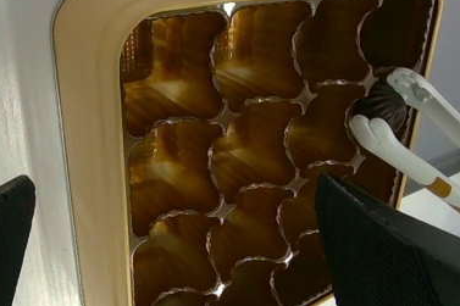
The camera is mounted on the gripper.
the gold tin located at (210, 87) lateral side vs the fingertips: Right
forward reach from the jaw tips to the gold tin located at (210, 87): 49 millimeters
